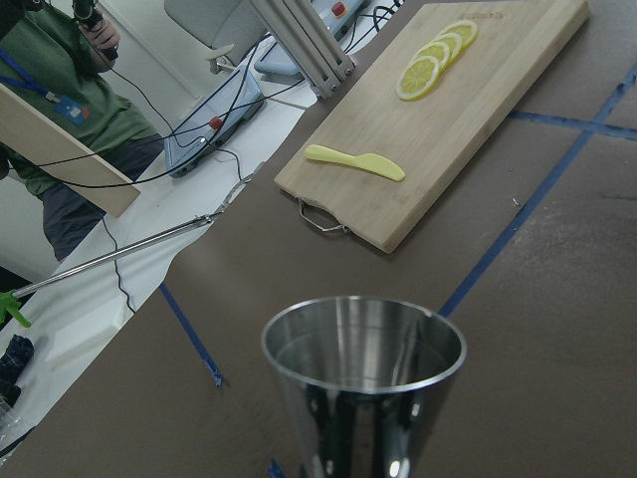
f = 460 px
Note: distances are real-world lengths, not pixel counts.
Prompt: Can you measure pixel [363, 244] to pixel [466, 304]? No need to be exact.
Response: Around 14 cm.

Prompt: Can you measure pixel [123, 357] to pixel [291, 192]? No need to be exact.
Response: Around 32 cm.

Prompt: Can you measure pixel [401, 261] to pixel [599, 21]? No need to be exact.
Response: Around 31 cm.

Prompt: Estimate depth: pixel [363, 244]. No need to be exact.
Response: Around 48 cm.

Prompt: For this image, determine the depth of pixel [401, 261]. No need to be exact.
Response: Around 44 cm.

